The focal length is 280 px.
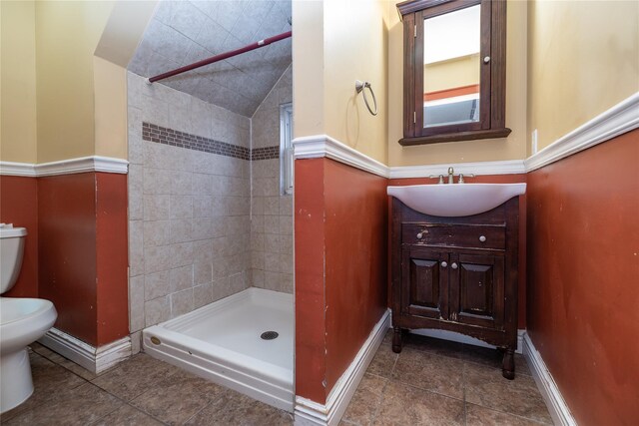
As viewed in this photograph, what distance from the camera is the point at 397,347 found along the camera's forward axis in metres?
1.64

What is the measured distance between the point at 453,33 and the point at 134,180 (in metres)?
2.08

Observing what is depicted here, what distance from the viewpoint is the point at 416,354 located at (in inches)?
64.3

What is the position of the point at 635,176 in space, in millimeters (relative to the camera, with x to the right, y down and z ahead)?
(745, -87, 668)

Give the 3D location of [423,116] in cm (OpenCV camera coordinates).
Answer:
(66, -61, 179)

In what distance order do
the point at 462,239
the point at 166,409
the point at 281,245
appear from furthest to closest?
the point at 281,245 > the point at 462,239 > the point at 166,409

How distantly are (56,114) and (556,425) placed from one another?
2.82m

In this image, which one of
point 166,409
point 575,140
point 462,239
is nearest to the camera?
point 575,140

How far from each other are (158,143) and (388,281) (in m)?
1.76

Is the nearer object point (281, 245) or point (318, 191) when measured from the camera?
point (318, 191)

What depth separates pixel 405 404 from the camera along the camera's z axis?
1230 millimetres

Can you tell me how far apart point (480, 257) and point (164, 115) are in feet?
6.62

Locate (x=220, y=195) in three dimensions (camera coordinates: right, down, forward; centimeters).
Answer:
(-78, -14, 223)

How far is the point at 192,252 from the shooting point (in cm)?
200

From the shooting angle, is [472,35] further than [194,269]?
No

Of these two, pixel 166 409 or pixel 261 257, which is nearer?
pixel 166 409

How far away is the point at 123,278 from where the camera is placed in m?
1.58

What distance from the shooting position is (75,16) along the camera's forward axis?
4.89ft

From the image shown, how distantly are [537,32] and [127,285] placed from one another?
257 centimetres

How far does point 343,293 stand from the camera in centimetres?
122

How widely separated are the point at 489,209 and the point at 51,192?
2.46m

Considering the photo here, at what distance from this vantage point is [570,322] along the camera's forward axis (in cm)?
100

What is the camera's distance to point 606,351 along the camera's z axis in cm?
78
